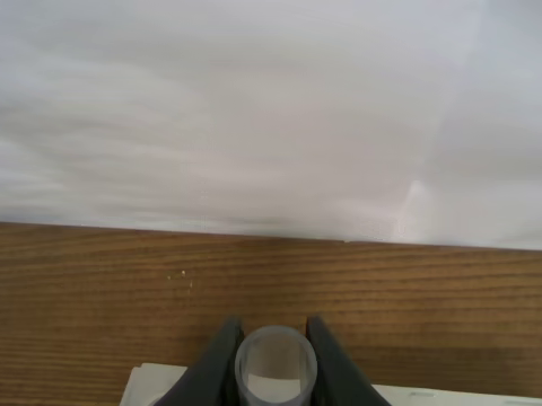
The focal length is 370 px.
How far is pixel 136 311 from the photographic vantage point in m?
0.237

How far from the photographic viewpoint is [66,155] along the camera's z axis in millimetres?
246

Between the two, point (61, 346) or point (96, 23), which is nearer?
point (96, 23)

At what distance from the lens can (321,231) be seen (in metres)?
0.278

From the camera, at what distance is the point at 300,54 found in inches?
7.51

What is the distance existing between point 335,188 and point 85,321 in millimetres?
184

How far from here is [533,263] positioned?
0.268m

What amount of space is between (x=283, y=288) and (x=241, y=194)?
7.1cm

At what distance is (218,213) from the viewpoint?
0.274 meters

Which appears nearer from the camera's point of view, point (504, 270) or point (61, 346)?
point (61, 346)

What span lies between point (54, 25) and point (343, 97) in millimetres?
157

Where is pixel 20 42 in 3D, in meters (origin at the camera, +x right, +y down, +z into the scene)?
(-0.134, -0.086, 0.195)

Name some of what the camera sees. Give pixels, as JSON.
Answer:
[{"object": "test tube", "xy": [274, 369]}]

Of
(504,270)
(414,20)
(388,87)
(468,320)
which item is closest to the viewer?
(414,20)

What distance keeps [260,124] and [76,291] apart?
16.8 centimetres

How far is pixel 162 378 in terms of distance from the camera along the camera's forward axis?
0.117 meters

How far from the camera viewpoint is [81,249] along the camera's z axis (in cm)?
27.5

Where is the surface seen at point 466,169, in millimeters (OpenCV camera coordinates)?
(126, -21, 234)
